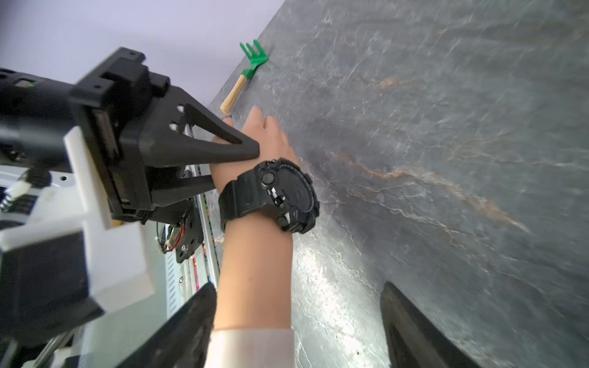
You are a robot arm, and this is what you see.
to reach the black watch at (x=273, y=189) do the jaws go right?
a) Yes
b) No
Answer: b
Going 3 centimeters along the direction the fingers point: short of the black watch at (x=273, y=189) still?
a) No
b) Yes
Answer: b
